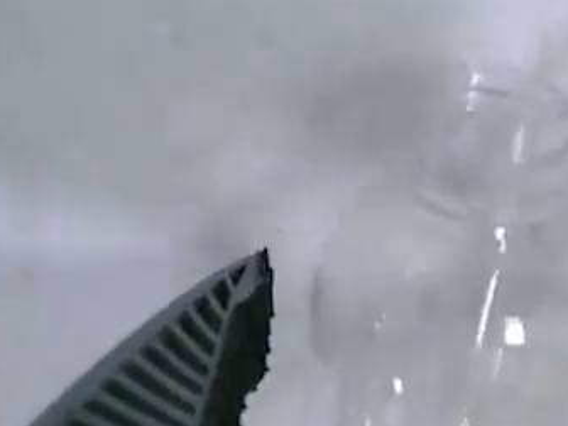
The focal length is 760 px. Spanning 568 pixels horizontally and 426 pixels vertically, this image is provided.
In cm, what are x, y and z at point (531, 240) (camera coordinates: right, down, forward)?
(4.4, 0.5, 13.3)

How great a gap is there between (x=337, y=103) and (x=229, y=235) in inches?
1.23

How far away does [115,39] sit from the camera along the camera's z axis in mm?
118

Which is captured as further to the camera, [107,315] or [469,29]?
[107,315]

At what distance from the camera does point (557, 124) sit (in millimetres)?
122

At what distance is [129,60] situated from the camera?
4.71 inches

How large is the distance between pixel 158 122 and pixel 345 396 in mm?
65

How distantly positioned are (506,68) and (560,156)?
0.062 feet

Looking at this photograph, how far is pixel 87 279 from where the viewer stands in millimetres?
141

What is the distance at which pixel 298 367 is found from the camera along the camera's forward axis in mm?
150

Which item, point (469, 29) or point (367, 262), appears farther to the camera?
point (367, 262)

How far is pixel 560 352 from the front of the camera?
14.1 centimetres

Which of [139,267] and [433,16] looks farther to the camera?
[139,267]

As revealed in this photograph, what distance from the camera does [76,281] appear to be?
141 millimetres

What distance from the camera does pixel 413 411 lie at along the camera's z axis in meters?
0.147

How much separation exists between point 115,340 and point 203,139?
0.046 meters

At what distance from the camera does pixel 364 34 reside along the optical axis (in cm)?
11.5

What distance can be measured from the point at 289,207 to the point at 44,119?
1.67 inches

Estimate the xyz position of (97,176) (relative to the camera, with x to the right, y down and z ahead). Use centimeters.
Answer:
(-3.1, -0.6, 13.0)

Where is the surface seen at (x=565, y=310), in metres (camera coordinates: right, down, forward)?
(0.052, 0.018, 0.138)

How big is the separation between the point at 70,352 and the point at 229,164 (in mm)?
51
